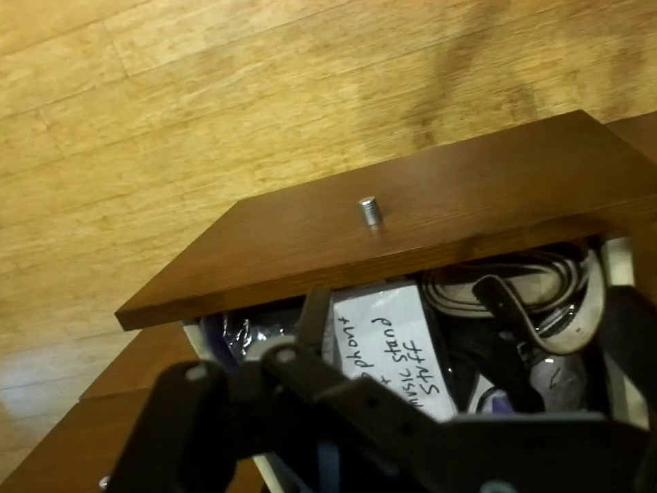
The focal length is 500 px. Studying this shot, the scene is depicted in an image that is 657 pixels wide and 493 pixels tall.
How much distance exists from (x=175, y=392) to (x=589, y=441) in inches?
3.15

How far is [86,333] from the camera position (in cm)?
168.9

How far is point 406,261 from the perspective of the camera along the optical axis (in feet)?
0.923

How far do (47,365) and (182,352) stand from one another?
129.2 cm

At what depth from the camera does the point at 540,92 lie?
1.103 metres

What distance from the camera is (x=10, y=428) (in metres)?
1.976

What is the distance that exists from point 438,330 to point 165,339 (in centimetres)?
58.1

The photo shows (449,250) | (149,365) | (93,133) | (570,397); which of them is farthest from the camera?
(93,133)

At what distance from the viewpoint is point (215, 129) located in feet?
4.292

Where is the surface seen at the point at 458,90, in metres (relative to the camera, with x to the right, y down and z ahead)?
(0.302, -0.362, 1.141)

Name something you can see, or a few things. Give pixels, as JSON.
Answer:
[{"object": "coiled strap", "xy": [595, 308]}]

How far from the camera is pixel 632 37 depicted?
101.9 cm

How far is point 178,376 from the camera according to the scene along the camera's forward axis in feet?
0.360

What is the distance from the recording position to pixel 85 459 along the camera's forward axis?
60.6 centimetres

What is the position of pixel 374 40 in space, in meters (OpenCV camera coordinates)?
(0.104, -0.468, 1.137)

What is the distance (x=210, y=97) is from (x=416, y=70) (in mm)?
511

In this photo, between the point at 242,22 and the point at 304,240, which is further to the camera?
the point at 242,22
